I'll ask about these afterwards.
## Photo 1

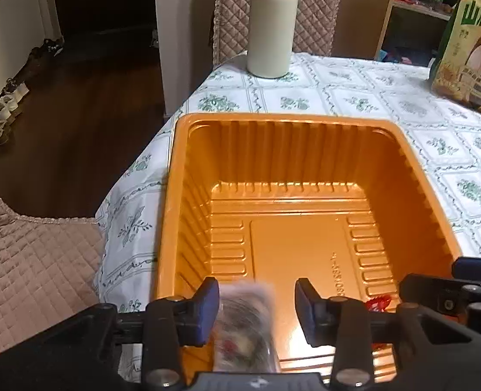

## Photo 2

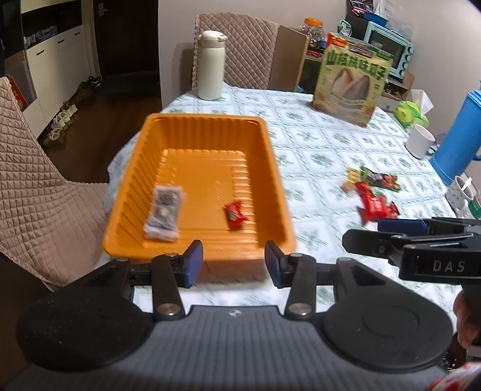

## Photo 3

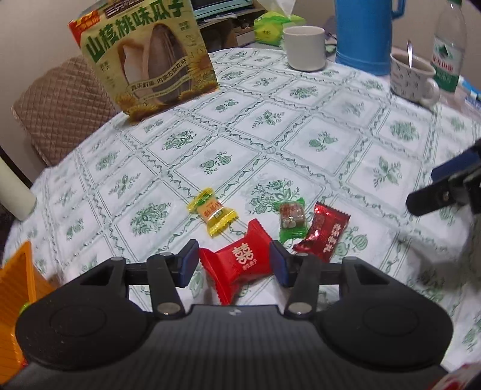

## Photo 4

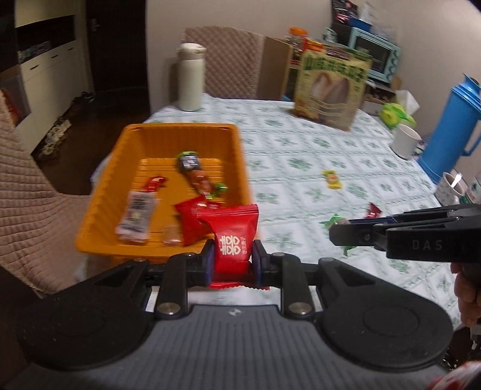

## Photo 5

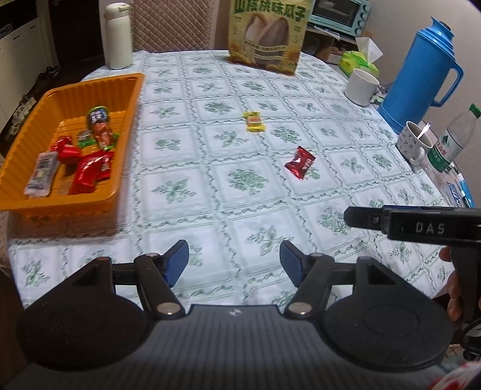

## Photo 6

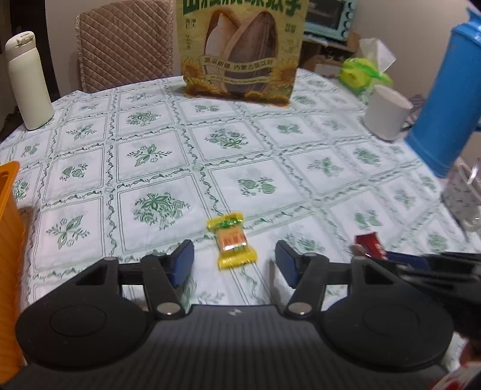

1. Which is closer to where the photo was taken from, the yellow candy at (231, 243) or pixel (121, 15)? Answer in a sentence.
Of the yellow candy at (231, 243) and pixel (121, 15), the one in front from the camera's view is the yellow candy at (231, 243).
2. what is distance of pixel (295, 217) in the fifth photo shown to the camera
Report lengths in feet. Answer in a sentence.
The range from the camera to pixel (295, 217) in the fifth photo shown is 0.9 ft.
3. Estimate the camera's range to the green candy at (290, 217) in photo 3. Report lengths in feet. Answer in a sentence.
The distance from the camera to the green candy at (290, 217) in photo 3 is 0.6 ft.
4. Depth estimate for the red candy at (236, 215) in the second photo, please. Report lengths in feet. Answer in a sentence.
The picture puts the red candy at (236, 215) in the second photo at a depth of 1.0 ft.
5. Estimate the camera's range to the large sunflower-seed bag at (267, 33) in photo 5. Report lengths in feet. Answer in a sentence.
Along the camera's viewing axis, the large sunflower-seed bag at (267, 33) in photo 5 is 1.5 ft out.
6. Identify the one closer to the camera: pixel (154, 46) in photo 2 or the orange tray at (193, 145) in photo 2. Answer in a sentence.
In the depth comparison of pixel (154, 46) in photo 2 and the orange tray at (193, 145) in photo 2, the closer one is the orange tray at (193, 145) in photo 2.
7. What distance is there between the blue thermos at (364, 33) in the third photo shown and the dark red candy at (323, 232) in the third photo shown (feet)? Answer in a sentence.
Going straight from the blue thermos at (364, 33) in the third photo shown to the dark red candy at (323, 232) in the third photo shown covers 1.3 ft.
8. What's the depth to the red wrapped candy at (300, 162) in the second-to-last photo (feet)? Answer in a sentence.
Looking through the camera, the red wrapped candy at (300, 162) in the second-to-last photo is about 1.1 ft away.
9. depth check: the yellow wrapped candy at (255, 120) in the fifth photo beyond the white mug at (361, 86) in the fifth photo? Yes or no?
No.
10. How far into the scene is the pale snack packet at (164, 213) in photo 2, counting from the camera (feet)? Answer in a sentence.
Looking through the camera, the pale snack packet at (164, 213) in photo 2 is about 1.0 ft away.
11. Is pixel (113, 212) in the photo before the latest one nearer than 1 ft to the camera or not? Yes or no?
Yes.
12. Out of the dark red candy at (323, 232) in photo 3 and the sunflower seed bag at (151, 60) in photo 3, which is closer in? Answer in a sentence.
Comparing the dark red candy at (323, 232) in photo 3 with the sunflower seed bag at (151, 60) in photo 3, the nearer to the camera is the dark red candy.
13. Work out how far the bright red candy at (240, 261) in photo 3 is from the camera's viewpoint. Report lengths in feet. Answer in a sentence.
The picture puts the bright red candy at (240, 261) in photo 3 at a depth of 0.5 ft.
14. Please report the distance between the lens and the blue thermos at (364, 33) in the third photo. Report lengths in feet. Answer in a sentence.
Measured from the camera, the blue thermos at (364, 33) in the third photo is 1.0 ft away.
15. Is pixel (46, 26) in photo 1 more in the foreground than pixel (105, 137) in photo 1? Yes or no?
No.
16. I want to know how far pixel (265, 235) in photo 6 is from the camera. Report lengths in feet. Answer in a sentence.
The z-distance from the camera to pixel (265, 235) in photo 6 is 0.6 ft.
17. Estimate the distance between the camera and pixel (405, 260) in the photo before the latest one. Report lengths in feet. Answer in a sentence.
Along the camera's viewing axis, pixel (405, 260) in the photo before the latest one is 0.8 ft out.
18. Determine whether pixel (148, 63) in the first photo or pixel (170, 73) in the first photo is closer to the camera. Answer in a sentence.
Of the two, pixel (148, 63) in the first photo and pixel (170, 73) in the first photo, the one nearest the camera is pixel (170, 73) in the first photo.
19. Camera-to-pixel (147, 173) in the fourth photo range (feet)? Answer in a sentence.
From where the picture was taken, pixel (147, 173) in the fourth photo is about 1.3 ft away.
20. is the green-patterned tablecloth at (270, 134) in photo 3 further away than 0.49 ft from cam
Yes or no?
Yes.
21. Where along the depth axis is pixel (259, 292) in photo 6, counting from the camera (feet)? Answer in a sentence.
The distance from the camera to pixel (259, 292) in photo 6 is 0.5 ft.
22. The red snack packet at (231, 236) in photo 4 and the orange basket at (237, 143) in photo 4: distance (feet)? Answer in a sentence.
The red snack packet at (231, 236) in photo 4 and the orange basket at (237, 143) in photo 4 are 0.8 ft apart.
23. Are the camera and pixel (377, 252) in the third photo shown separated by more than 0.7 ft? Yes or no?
No.
